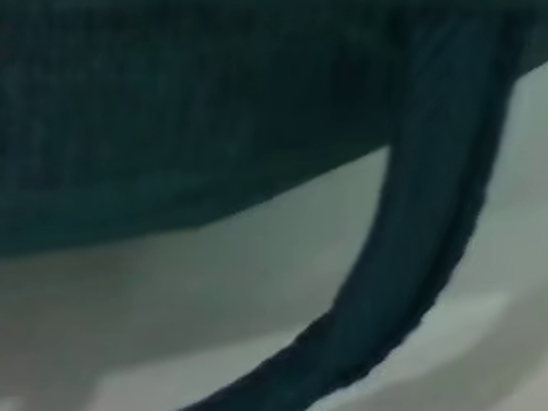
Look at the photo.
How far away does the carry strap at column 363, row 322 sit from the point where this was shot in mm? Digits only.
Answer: 183
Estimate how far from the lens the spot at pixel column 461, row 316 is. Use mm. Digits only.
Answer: 275
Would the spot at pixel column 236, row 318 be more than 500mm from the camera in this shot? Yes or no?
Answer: no
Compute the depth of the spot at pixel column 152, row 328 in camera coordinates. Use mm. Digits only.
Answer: 277
